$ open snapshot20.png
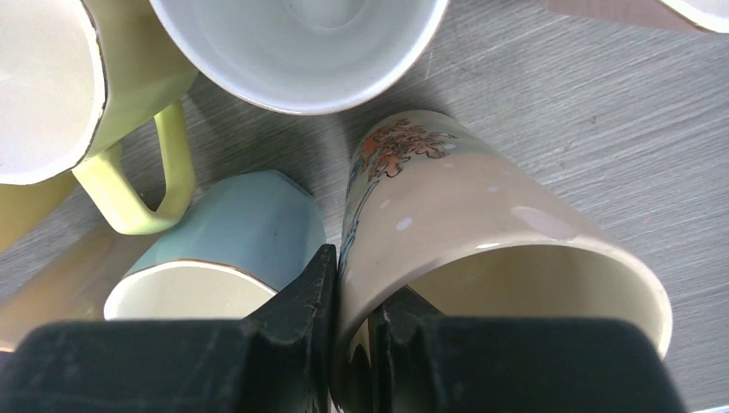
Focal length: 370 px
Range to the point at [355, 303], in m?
0.087 m
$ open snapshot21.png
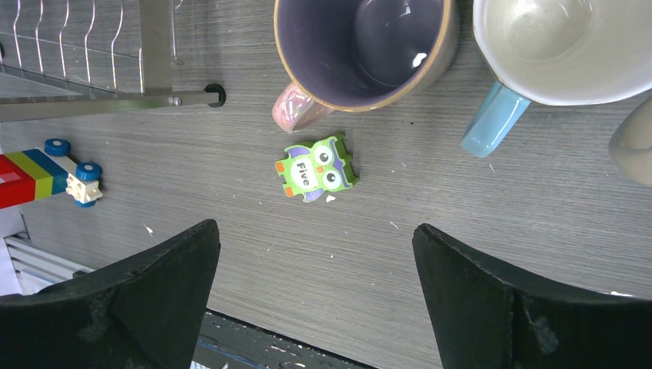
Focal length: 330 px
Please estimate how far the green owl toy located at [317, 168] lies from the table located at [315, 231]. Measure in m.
0.076 m
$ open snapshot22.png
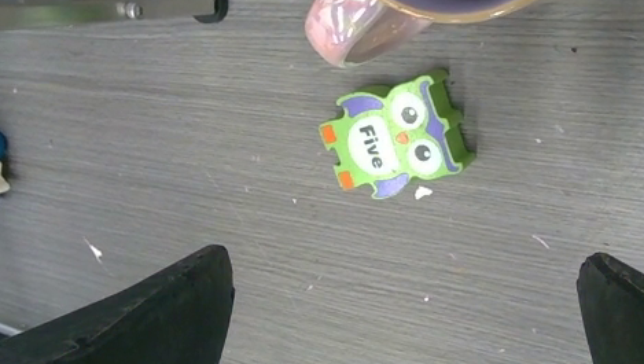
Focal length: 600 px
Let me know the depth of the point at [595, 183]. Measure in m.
0.256 m
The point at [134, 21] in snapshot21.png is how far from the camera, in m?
0.352 m
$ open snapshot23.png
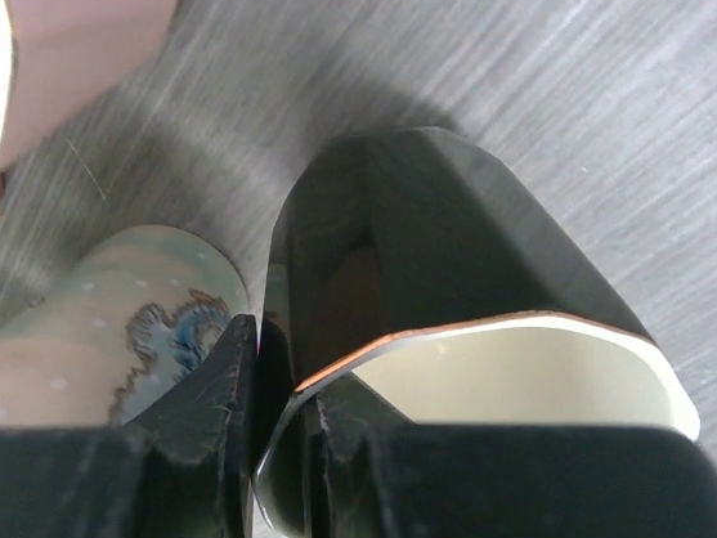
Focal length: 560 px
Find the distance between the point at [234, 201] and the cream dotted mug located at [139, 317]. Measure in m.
0.065 m
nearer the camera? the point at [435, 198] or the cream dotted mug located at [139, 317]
The point at [435, 198]
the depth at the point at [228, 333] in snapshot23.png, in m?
0.128 m
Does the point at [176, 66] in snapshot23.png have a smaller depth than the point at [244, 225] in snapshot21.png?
Yes
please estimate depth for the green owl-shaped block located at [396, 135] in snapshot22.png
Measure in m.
0.284 m
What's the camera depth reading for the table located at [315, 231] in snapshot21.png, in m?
0.343 m
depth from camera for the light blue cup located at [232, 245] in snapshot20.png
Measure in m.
0.137 m
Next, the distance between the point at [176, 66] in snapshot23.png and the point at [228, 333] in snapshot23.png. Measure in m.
0.110 m
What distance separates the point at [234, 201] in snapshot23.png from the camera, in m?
0.215 m
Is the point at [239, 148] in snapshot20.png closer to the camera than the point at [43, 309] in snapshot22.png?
Yes
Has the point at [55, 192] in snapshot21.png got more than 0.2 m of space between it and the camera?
Yes
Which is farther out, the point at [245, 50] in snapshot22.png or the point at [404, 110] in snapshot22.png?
The point at [245, 50] in snapshot22.png
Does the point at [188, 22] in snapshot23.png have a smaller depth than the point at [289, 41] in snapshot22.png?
Yes
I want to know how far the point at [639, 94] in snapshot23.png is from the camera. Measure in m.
0.186 m
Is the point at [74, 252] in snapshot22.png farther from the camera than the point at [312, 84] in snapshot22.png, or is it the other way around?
The point at [74, 252] in snapshot22.png
